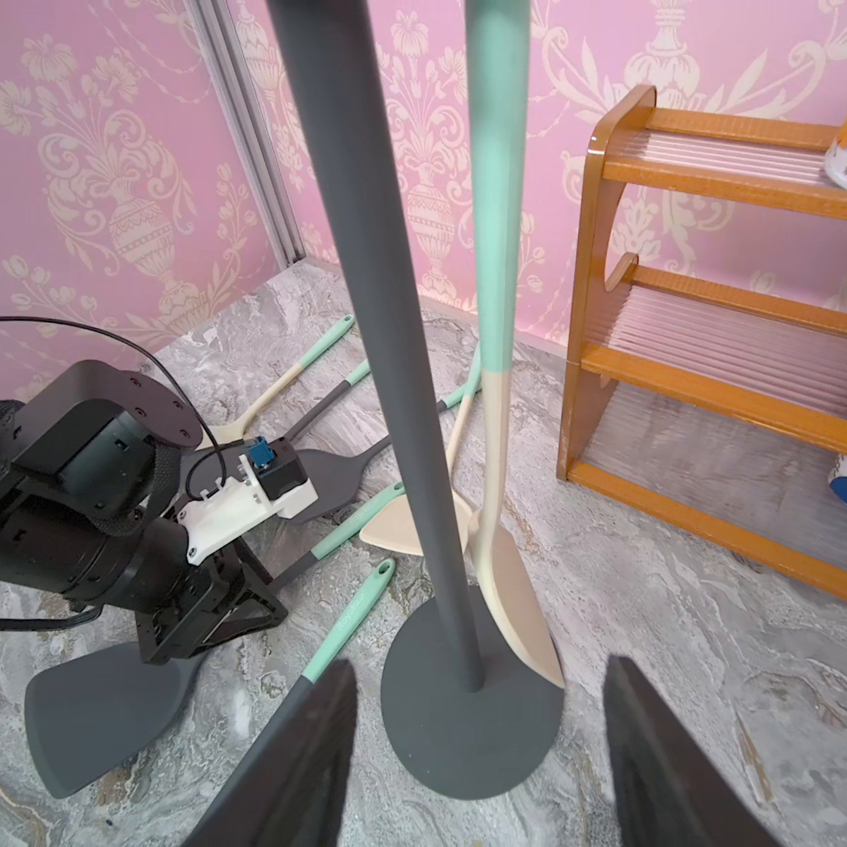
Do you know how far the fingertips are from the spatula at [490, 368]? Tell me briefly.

The fingertips are 0.090 m from the spatula at [490, 368].

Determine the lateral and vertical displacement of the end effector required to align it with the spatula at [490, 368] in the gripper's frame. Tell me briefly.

You'd move 0.003 m to the right and 0.031 m up.

